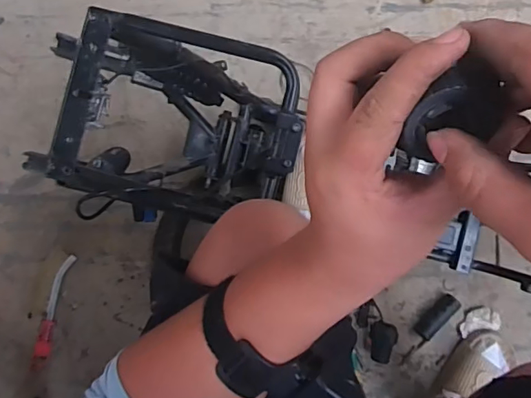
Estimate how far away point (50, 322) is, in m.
0.960
